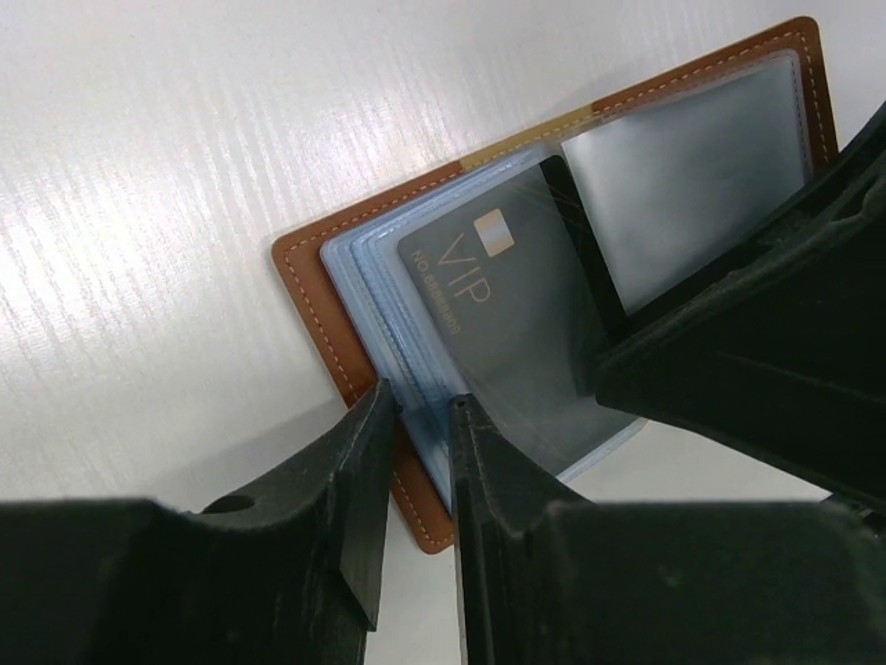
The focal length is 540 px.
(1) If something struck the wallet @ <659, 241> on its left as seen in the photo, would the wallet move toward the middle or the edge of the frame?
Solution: The edge
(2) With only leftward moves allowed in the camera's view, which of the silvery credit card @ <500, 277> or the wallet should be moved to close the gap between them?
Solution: The wallet
